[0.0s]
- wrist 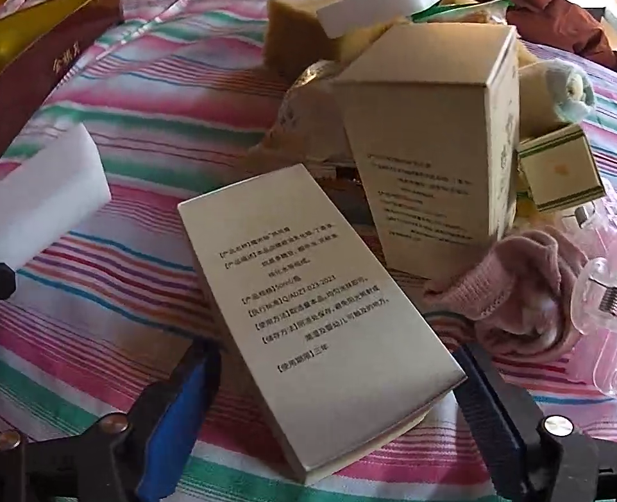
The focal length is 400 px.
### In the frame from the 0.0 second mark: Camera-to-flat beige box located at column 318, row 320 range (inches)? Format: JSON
{"estimate_in": 4.0}

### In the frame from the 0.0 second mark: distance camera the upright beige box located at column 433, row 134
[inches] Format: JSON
{"estimate_in": 4.2}

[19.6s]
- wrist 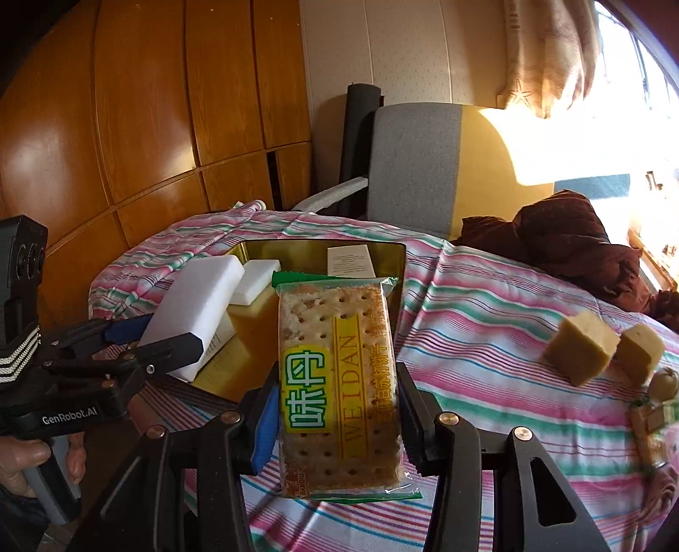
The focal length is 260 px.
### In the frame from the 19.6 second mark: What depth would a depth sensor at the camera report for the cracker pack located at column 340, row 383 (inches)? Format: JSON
{"estimate_in": 3.8}

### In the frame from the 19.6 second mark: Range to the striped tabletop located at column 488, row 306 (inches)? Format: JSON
{"estimate_in": 12.1}

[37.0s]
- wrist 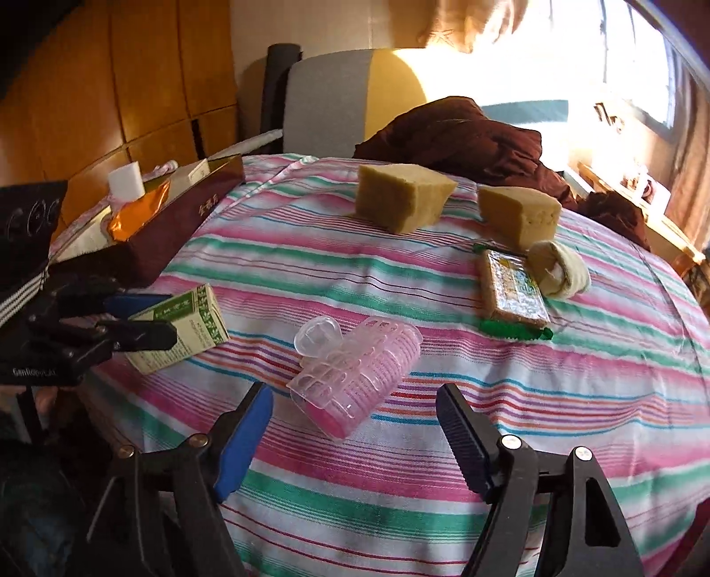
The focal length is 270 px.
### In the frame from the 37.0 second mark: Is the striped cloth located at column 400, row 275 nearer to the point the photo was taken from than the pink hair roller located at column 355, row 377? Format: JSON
{"estimate": false}

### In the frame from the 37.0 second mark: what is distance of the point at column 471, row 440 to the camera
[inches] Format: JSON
{"estimate_in": 3.0}

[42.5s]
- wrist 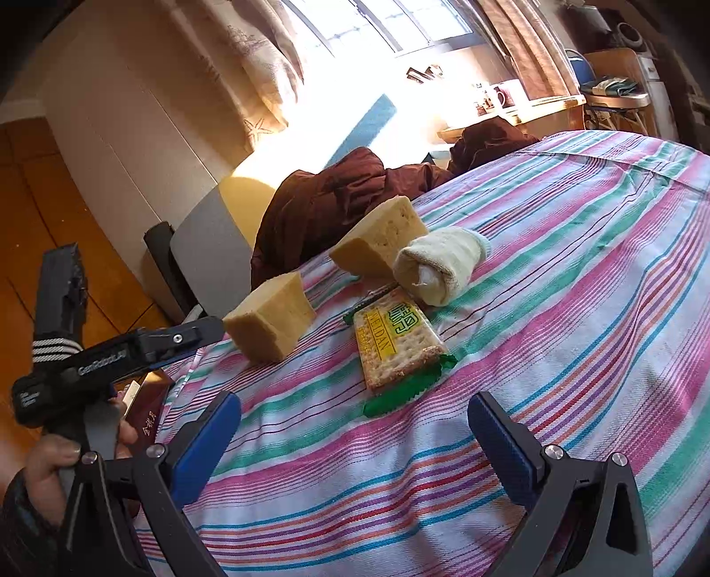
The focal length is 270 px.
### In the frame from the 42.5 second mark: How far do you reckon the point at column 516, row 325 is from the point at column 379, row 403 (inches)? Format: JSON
{"estimate_in": 3.5}

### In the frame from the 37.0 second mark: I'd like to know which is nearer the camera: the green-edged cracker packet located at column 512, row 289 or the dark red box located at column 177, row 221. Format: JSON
{"estimate": "green-edged cracker packet"}

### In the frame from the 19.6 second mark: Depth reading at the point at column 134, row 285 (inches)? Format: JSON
{"estimate_in": 16.2}

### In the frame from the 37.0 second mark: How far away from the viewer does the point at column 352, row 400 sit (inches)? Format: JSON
{"estimate_in": 4.4}

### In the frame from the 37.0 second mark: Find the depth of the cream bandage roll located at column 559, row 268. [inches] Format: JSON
{"estimate_in": 7.0}

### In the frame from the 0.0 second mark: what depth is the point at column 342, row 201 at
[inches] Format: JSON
{"estimate_in": 7.9}

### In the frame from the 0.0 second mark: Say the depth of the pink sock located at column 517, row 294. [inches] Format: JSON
{"estimate_in": 4.9}

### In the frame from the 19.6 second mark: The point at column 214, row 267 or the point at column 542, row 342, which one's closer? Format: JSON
{"estimate": "point at column 214, row 267"}

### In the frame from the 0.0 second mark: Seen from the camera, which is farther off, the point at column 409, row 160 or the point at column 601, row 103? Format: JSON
{"estimate": "point at column 601, row 103"}

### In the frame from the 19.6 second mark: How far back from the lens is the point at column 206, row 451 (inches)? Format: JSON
{"estimate_in": 2.3}

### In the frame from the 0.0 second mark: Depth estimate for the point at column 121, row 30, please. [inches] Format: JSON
{"estimate_in": 13.6}

